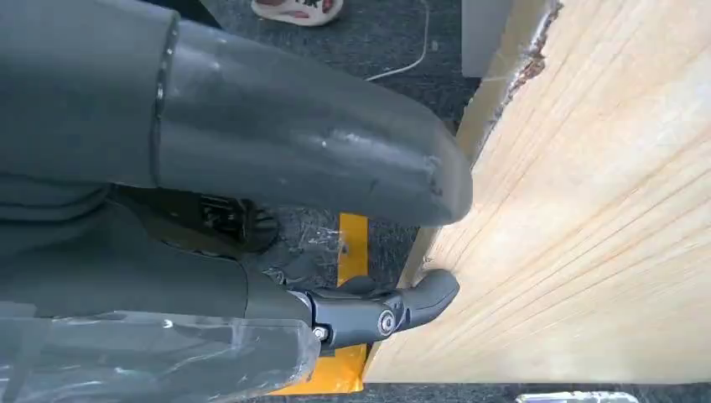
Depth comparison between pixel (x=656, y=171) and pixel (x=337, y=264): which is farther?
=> Pixel (x=337, y=264).
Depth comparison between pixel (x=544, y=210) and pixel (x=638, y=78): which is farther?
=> Pixel (x=544, y=210).
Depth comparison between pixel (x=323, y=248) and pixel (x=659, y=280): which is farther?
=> Pixel (x=323, y=248).
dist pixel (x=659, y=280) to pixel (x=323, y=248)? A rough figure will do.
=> 61 cm.
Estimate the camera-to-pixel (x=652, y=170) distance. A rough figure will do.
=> 9 cm.
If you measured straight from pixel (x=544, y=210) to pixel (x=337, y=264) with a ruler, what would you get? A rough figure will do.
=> 64 cm.
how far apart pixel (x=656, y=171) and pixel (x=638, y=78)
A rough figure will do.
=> 4 cm.
